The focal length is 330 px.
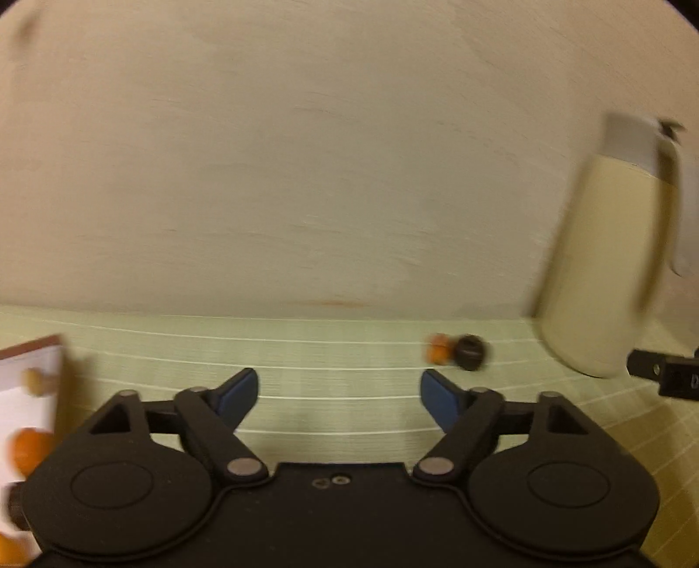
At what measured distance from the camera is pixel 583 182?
26.1 cm

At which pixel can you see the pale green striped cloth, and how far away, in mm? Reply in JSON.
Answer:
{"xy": [327, 349], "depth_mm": 292}

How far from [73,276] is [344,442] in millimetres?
379

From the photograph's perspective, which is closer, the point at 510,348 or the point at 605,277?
the point at 605,277

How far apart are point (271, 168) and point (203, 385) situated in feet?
0.659

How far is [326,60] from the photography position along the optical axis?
0.236m

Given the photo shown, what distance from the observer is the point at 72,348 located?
0.823 ft

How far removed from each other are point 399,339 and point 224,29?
1.138 ft

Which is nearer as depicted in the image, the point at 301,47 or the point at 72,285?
the point at 301,47

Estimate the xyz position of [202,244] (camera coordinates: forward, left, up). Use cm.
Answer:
(31.2, 14.5, 5.4)

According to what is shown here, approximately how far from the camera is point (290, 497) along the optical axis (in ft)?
0.174

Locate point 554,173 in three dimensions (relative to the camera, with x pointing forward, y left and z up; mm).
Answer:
(294, -241, 140)

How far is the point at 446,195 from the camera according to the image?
30.6 cm

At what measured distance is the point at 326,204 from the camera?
304mm

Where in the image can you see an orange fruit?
[29,449]

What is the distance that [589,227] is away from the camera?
0.240 meters

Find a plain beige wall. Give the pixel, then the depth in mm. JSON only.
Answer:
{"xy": [306, 153], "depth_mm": 279}

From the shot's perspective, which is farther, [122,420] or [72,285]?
[72,285]

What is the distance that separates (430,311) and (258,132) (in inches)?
10.46

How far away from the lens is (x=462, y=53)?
0.767 ft
